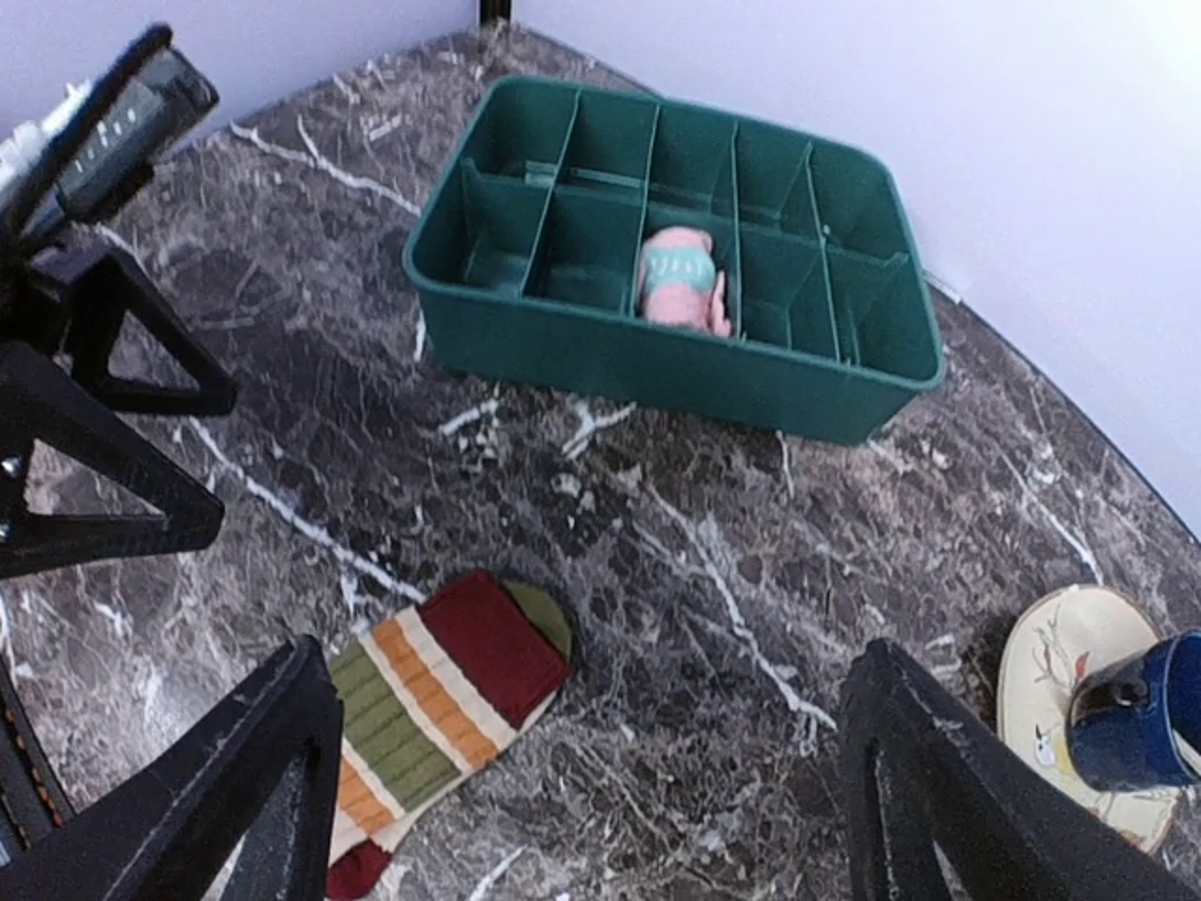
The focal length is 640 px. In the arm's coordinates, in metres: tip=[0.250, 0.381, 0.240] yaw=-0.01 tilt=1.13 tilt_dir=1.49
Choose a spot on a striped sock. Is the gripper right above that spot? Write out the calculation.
Striped sock: at (453, 676)
Where the gripper would land: (514, 758)
Offset right in the picture ≈ -0.030 m
Offset up in the picture ≈ 0.037 m
Picture right, in the arm's axes = (cos(yaw), sin(yaw)) = (cos(-0.01), sin(-0.01)) = (1.000, -0.010)
Picture up, in the arm's axes = (-sin(yaw), cos(yaw)) = (0.010, 1.000)
Move = offset right × picture right + offset up × picture up = -0.030 × (1.000, -0.010) + 0.037 × (0.010, 1.000) = (-0.030, 0.037) m
Target = tip + move = (0.250, 0.381) + (-0.030, 0.037) = (0.220, 0.418) m
Distance to move = √((-0.030)² + 0.037²) = 0.048 m
Lined up (within 0.02 m)? 0.048 ≥ 0.02, so no
